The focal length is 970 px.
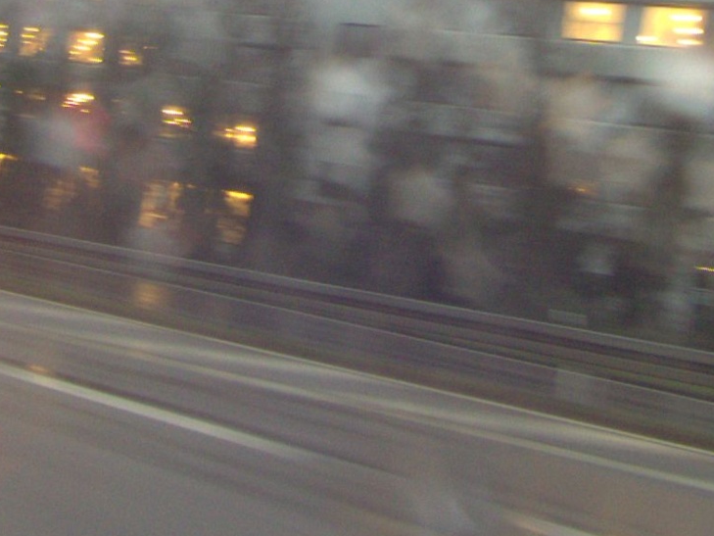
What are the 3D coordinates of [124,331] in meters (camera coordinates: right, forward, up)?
(-2.55, 10.60, -0.66)

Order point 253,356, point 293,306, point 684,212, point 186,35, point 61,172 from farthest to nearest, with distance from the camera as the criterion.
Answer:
point 61,172, point 186,35, point 684,212, point 293,306, point 253,356

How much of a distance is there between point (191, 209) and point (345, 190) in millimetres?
6963

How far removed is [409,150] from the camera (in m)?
33.0

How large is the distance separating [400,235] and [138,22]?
1290 centimetres

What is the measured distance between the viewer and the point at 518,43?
149ft

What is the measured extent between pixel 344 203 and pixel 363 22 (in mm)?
20684

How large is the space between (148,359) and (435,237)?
854 inches

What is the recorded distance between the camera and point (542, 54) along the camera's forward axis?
129 ft

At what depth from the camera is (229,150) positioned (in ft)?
108

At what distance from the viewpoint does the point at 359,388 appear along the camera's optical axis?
29.5 ft

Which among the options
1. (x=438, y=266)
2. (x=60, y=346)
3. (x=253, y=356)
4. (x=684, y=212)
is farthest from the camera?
(x=438, y=266)

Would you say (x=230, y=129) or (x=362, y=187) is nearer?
(x=362, y=187)

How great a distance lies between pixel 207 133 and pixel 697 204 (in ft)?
52.3

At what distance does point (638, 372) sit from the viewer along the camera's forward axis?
9.30 m

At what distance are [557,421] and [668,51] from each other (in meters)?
37.8

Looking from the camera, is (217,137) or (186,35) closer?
(186,35)

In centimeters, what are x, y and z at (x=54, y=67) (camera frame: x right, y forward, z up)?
(-1219, 3848, 778)

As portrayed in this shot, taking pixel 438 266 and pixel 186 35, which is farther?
pixel 186 35

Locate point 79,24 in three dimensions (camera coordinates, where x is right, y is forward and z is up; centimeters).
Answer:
(-1109, 3813, 933)

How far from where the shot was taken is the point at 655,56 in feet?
142

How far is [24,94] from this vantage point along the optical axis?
3682cm

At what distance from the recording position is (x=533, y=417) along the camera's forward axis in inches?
342
